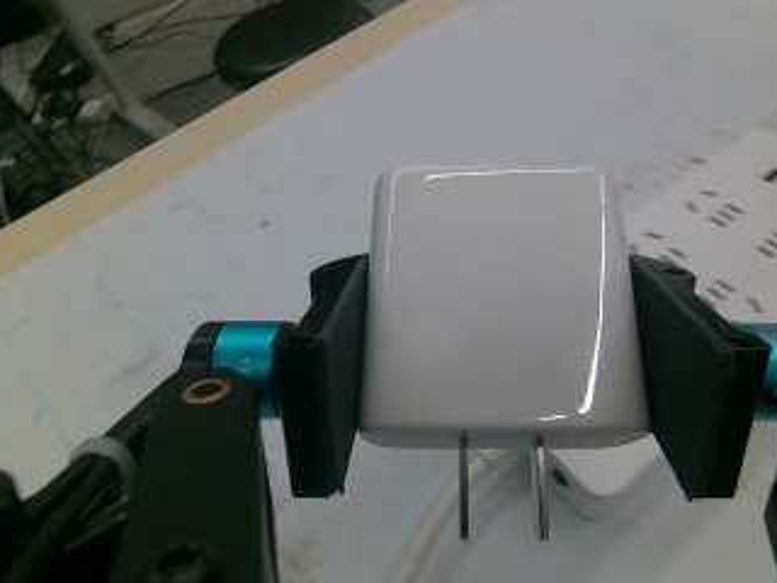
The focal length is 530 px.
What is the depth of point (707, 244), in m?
0.242
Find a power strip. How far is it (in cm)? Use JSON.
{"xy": [773, 222], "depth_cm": 24.6}
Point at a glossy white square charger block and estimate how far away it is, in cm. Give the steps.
Position in the image: (503, 365)
Edge pixels: (505, 171), (505, 445)
Apparent size = 445 - 171 = 274 px
Actual size ≈ 5.1 cm
Distance = focal length * actual size / apparent size = 530 * 5.1 / 274 = 9.9 cm
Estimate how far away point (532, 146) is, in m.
0.341
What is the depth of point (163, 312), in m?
0.286
